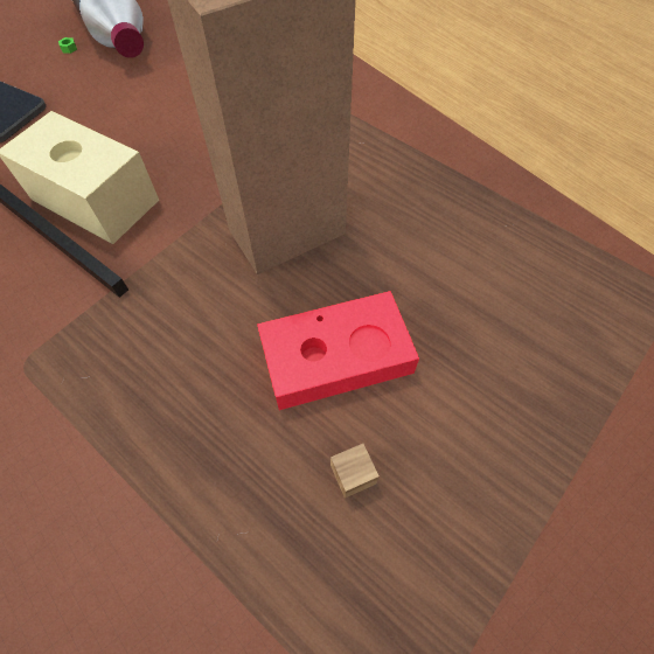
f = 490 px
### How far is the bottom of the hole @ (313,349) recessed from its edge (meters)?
0.015 metres.

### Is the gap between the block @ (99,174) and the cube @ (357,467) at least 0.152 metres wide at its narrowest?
Yes.

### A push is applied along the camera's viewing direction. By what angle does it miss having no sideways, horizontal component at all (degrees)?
30°.

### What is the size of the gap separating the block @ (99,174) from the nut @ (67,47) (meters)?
0.182 metres.

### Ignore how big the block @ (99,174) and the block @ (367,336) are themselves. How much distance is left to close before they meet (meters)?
0.163 metres.

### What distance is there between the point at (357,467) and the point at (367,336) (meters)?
0.093 metres.

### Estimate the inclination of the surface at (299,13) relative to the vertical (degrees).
0°.

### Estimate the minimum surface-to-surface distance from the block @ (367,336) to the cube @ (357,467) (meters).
0.044 metres.

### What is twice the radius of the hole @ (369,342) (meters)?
0.029 metres.

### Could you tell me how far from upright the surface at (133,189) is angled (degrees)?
0°.

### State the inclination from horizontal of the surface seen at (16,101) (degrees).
0°.

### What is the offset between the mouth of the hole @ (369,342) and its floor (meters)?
0.004 metres.

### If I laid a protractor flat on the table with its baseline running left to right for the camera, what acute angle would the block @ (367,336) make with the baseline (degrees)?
16°.

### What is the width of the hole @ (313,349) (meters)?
0.018 metres.

